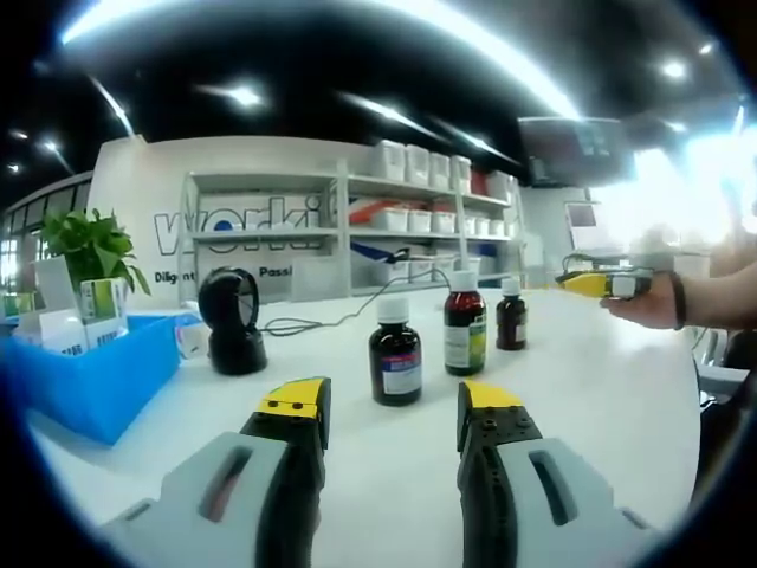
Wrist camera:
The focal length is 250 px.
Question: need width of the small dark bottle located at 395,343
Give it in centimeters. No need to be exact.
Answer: Around 4 centimeters.

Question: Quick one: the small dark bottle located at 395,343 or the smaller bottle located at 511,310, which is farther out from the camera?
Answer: The smaller bottle.

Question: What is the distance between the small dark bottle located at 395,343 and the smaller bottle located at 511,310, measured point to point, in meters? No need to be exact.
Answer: Around 0.20 meters.

